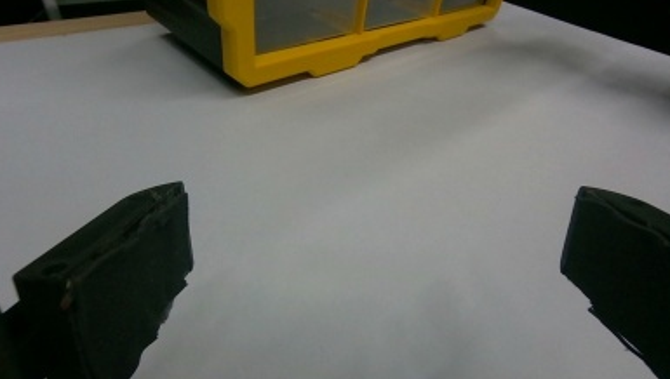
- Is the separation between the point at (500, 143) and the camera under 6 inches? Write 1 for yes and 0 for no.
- 0
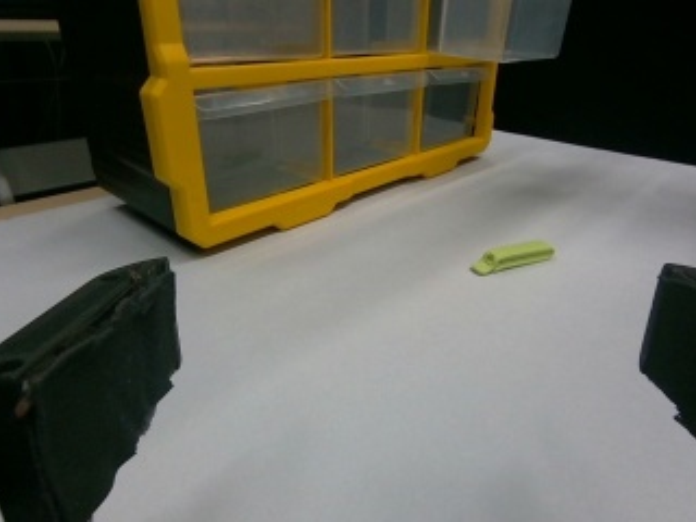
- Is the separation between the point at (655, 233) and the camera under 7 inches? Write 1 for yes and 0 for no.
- 0
